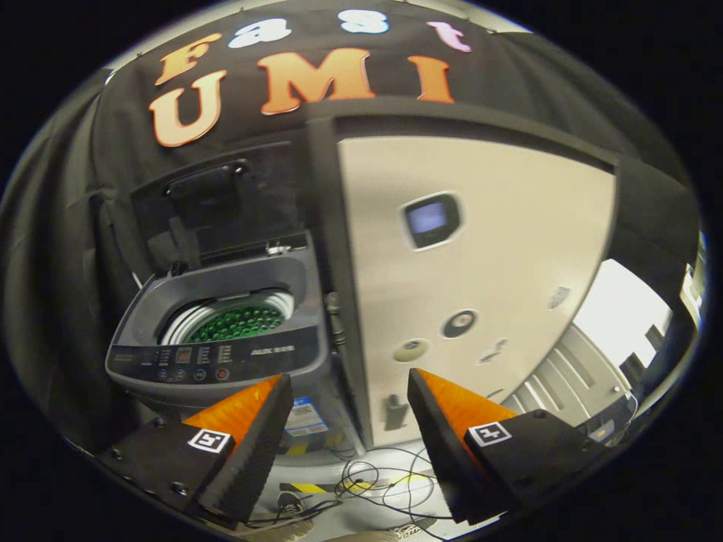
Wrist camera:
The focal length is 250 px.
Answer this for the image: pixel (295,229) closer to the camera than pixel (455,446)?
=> no
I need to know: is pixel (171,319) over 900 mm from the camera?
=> no
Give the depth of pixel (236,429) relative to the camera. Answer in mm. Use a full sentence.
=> In camera coordinates, pixel (236,429) has a depth of 70 mm.
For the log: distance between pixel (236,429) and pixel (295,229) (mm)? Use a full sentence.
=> The distance from pixel (236,429) to pixel (295,229) is 436 mm.
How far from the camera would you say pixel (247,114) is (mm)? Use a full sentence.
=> The distance from the camera to pixel (247,114) is 558 mm.
